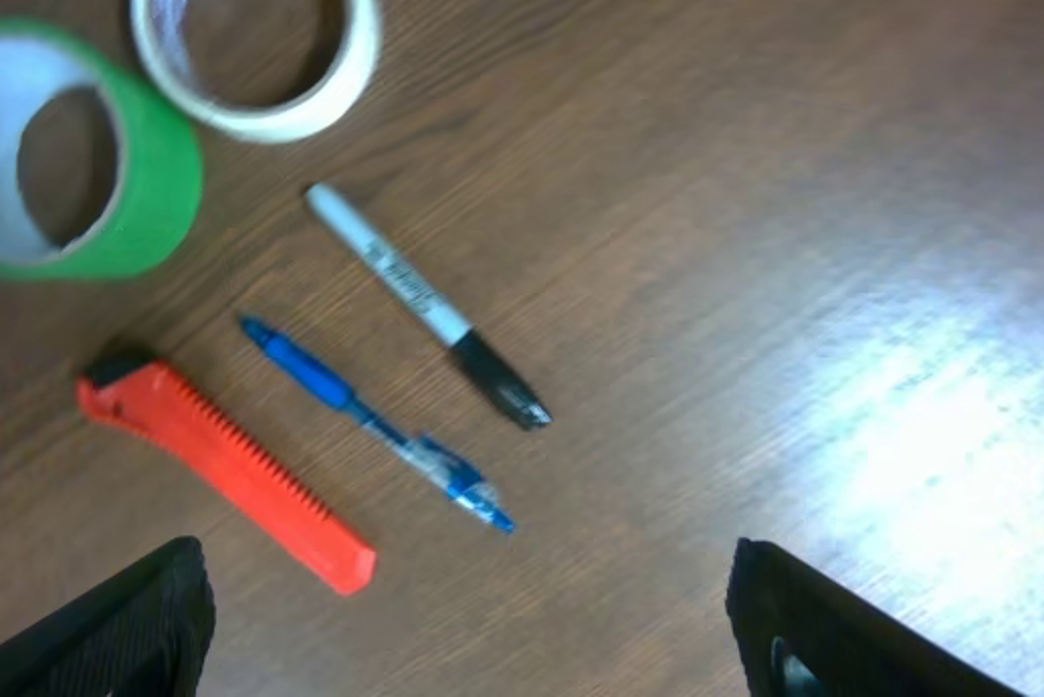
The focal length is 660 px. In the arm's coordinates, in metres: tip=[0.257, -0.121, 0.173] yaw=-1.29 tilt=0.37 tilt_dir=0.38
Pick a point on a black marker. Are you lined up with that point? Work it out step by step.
Black marker: pixel (487, 370)
Going straight down, the gripper lands at: (493, 391)
Gap right in the image ≈ -0.003 m
Gap up in the image ≈ 0.009 m
Image right, in the arm's axes = (cos(yaw), sin(yaw)) = (cos(-1.29), sin(-1.29)) = (0.277, -0.961)
Image up, in the arm's axes = (-sin(yaw), cos(yaw)) = (0.961, 0.277)
Move = gap right · image right + gap up · image up = -0.003 · (0.277, -0.961) + 0.009 · (0.961, 0.277) = (0.008, 0.005) m
Goal = tip + move = (0.257, -0.121) + (0.008, 0.005) = (0.265, -0.116) m
Distance to move = √(0.008² + 0.005²) = 0.009 m
Lined up (within 0.02 m)? 0.009 < 0.02, so yes
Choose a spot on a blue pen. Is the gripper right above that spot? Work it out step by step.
Blue pen: pixel (425, 453)
Going straight down, the gripper lands at: (493, 391)
Gap right in the image ≈ -0.029 m
Gap up in the image ≈ -0.028 m
Image right, in the arm's axes = (cos(yaw), sin(yaw)) = (cos(-1.29), sin(-1.29)) = (0.277, -0.961)
Image up, in the arm's axes = (-sin(yaw), cos(yaw)) = (0.961, 0.277)
Move = gap right · image right + gap up · image up = -0.029 · (0.277, -0.961) + (-0.028) · (0.961, 0.277) = (-0.035, 0.020) m
Goal = tip + move = (0.257, -0.121) + (-0.035, 0.020) = (0.222, -0.101) m
Distance to move = √((-0.035)² + 0.020²) = 0.040 m
Lined up (within 0.02 m)? 0.040 ≥ 0.02, so no
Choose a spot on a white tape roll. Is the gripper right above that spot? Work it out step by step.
White tape roll: pixel (275, 124)
Going straight down, the gripper lands at: (493, 391)
Gap right in the image ≈ -0.085 m
Gap up in the image ≈ 0.106 m
Image right, in the arm's axes = (cos(yaw), sin(yaw)) = (cos(-1.29), sin(-1.29)) = (0.277, -0.961)
Image up, in the arm's axes = (-sin(yaw), cos(yaw)) = (0.961, 0.277)
Move = gap right · image right + gap up · image up = -0.085 · (0.277, -0.961) + 0.106 · (0.961, 0.277) = (0.078, 0.111) m
Goal = tip + move = (0.257, -0.121) + (0.078, 0.111) = (0.335, -0.010) m
Distance to move = √(0.078² + 0.111²) = 0.136 m
Lined up (within 0.02 m)? 0.136 ≥ 0.02, so no
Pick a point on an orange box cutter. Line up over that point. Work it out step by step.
Orange box cutter: pixel (138, 394)
Going straight down, the gripper lands at: (493, 391)
Gap right in the image ≈ -0.146 m
Gap up in the image ≈ -0.003 m
Image right, in the arm's axes = (cos(yaw), sin(yaw)) = (cos(-1.29), sin(-1.29)) = (0.277, -0.961)
Image up, in the arm's axes = (-sin(yaw), cos(yaw)) = (0.961, 0.277)
Move = gap right · image right + gap up · image up = -0.146 · (0.277, -0.961) + (-0.003) · (0.961, 0.277) = (-0.043, 0.139) m
Goal = tip + move = (0.257, -0.121) + (-0.043, 0.139) = (0.214, 0.018) m
Distance to move = √((-0.043)² + 0.139²) = 0.145 m
Lined up before the move (within 0.02 m)? 0.145 ≥ 0.02, so no
